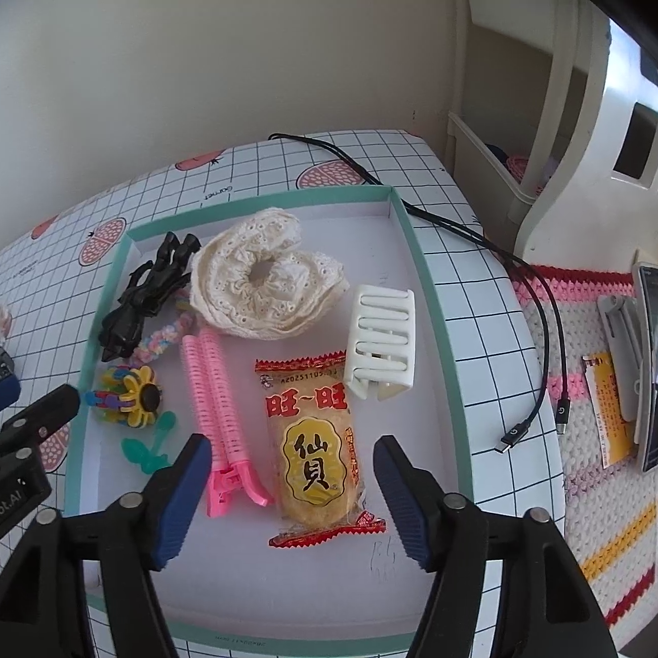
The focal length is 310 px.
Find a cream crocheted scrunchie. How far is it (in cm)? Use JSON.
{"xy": [304, 284], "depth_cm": 15.6}
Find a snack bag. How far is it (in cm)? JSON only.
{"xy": [319, 483], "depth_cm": 13.4}
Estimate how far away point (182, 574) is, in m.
0.146
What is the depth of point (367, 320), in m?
0.141
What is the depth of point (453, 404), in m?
0.142
